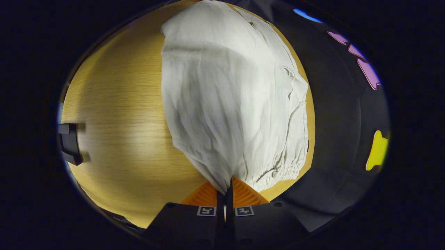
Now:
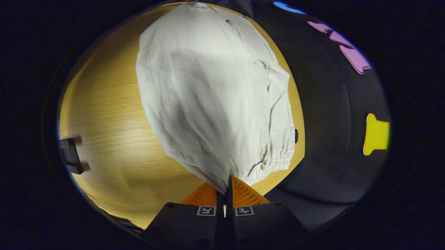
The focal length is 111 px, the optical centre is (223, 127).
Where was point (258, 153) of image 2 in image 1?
[273, 159]
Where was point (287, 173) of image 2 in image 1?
[293, 182]
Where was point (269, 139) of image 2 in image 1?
[285, 147]
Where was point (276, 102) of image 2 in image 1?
[295, 111]
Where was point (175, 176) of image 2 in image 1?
[191, 177]
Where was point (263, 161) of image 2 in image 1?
[275, 168]
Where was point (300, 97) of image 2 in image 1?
[315, 108]
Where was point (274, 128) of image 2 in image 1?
[290, 137]
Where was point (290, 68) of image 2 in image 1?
[308, 79]
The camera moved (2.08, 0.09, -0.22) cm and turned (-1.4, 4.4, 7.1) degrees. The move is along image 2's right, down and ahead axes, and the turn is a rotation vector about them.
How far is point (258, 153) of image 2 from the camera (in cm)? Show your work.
Same point in image 1: (273, 159)
Lens distortion: too large to triangulate
Estimated depth: about 19.9 cm
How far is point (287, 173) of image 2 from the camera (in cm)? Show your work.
Same point in image 1: (293, 182)
Lens distortion: too large to triangulate
Estimated depth: about 30.1 cm
